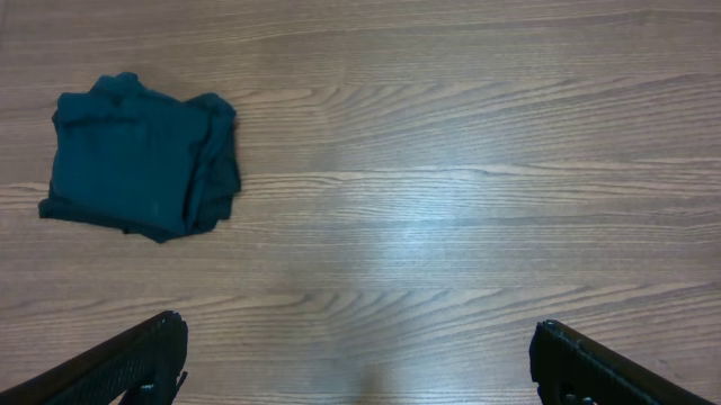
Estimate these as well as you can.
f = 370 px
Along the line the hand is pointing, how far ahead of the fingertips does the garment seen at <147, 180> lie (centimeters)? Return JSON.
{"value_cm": 32.1}
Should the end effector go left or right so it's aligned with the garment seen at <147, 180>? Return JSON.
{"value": "left"}
